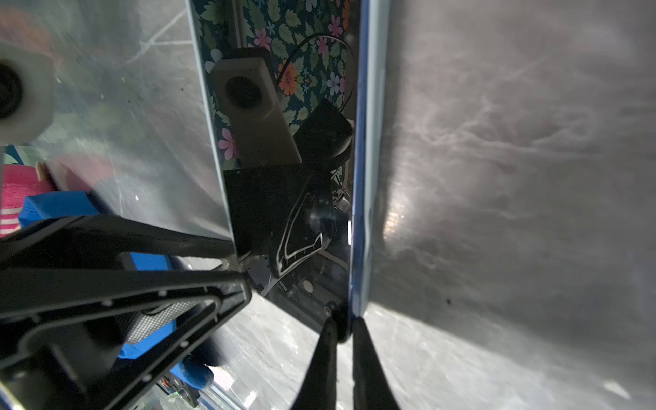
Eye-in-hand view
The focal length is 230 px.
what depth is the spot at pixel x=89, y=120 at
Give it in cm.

The camera sees the spot at pixel x=89, y=120 at a depth of 18.8 centimeters.

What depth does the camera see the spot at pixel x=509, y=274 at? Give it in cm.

The distance between the lens and the spot at pixel x=509, y=274 is 7.4 centimeters.

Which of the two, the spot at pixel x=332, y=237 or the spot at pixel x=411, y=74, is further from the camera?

Looking at the spot at pixel x=332, y=237 and the spot at pixel x=411, y=74, the one further back is the spot at pixel x=332, y=237.

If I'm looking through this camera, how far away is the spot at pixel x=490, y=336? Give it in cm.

Measured from the camera, the spot at pixel x=490, y=336 is 8.4 centimeters away.

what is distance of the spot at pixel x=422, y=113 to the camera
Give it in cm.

The spot at pixel x=422, y=113 has a depth from the camera of 7.0 centimeters.

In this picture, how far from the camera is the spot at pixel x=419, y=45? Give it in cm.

The camera is separated from the spot at pixel x=419, y=45 by 6.4 centimeters.

